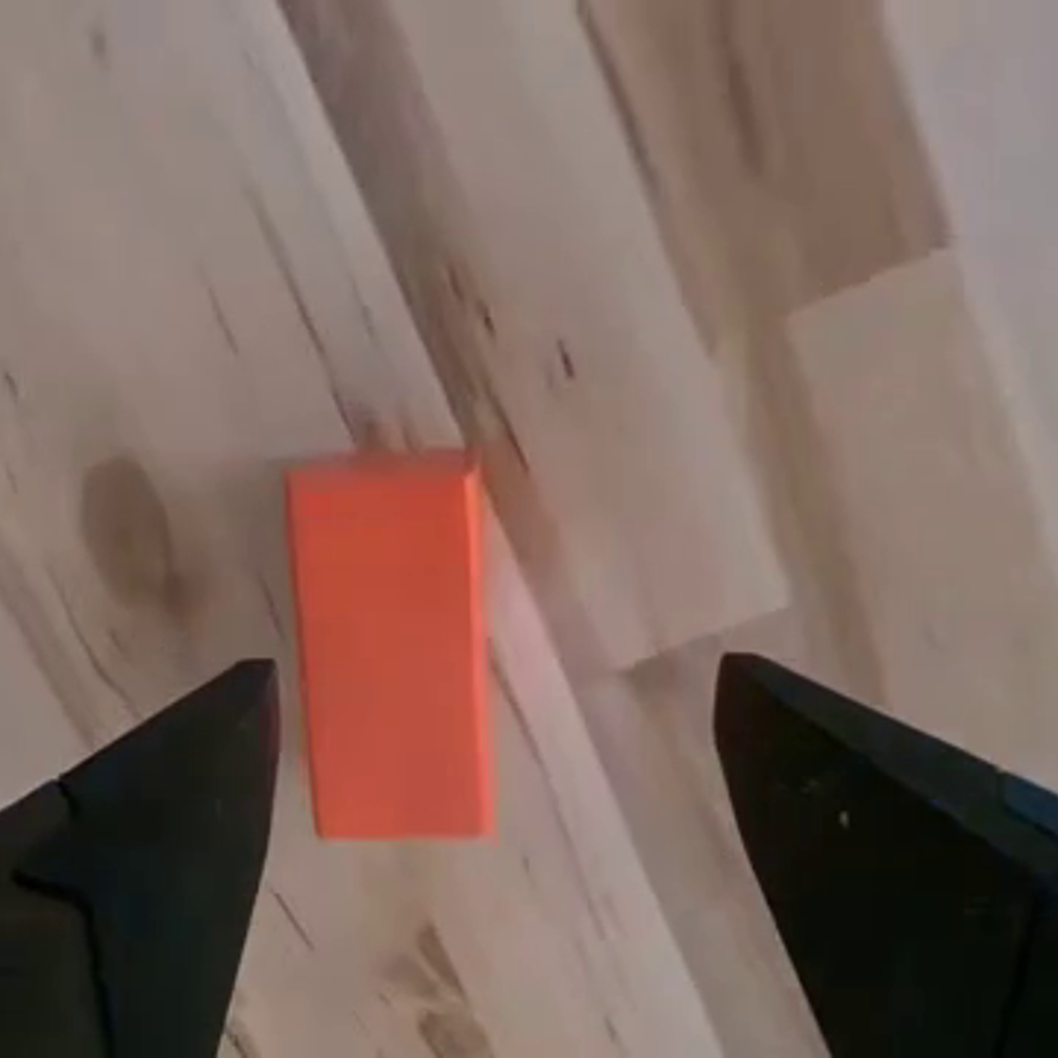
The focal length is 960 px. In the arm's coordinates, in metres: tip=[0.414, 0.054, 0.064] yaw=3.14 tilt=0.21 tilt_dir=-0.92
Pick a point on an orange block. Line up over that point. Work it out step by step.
Orange block: at (383, 509)
Where the gripper would land: (526, 563)
Offset right in the picture ≈ -0.021 m
Offset up in the picture ≈ 0.015 m
Picture right, in the arm's axes = (cos(yaw), sin(yaw)) = (cos(3.14), sin(3.14)) = (-1.000, 0.002)
Picture up, in the arm's axes = (-sin(yaw), cos(yaw)) = (-0.002, -1.000)
Move = offset right · picture right + offset up · picture up = -0.021 · (-1.000, 0.002) + 0.015 · (-0.002, -1.000) = (0.021, -0.015) m
Goal = tip + move = (0.414, 0.054) + (0.021, -0.015) = (0.435, 0.039) m
Length of the move = √(0.021² + (-0.015)²) = 0.026 m
Lined up before moving (within 0.02 m)? 0.026 ≥ 0.02, so no
